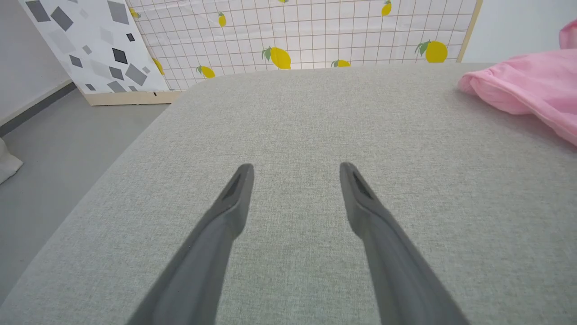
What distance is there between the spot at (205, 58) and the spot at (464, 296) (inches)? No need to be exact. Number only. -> 41
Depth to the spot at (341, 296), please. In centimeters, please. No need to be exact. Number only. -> 14
